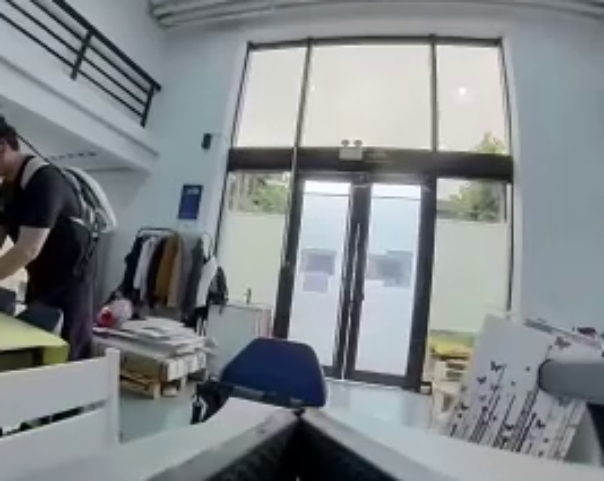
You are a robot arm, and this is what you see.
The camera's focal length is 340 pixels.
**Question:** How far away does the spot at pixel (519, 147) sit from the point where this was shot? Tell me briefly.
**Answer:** The range from the camera to the spot at pixel (519, 147) is 342.0 centimeters.

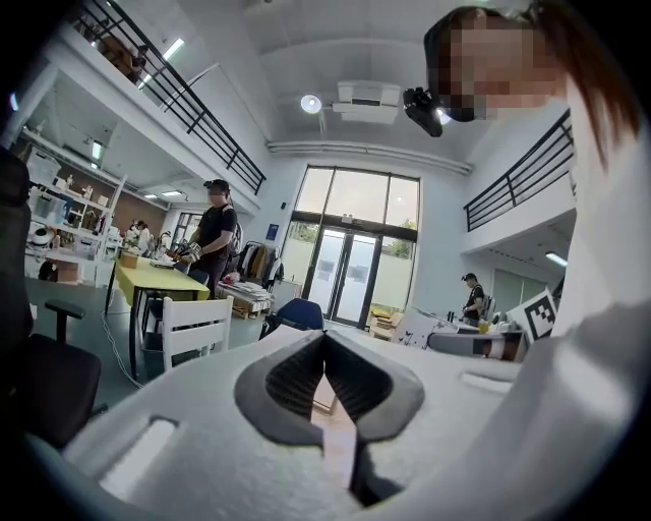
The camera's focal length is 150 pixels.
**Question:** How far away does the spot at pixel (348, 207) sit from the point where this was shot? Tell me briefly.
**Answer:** The range from the camera to the spot at pixel (348, 207) is 419.4 centimeters.

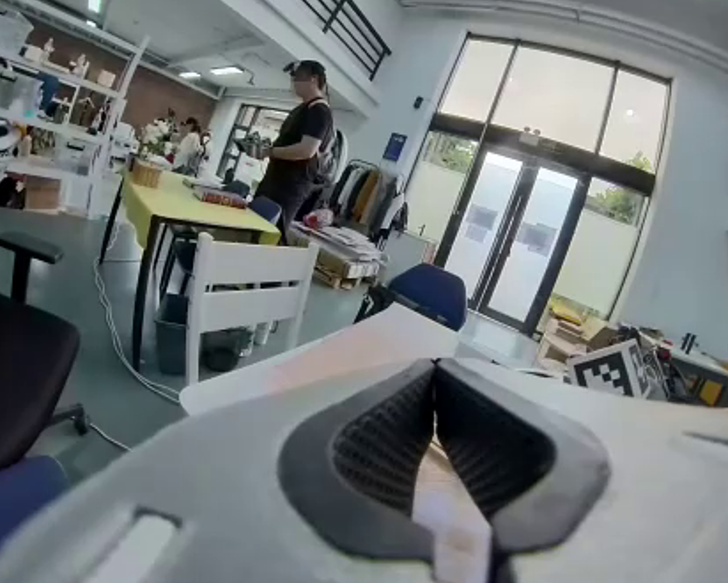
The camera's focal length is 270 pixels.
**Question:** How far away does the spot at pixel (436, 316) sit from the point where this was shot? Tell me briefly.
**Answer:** The range from the camera to the spot at pixel (436, 316) is 124.3 centimeters.

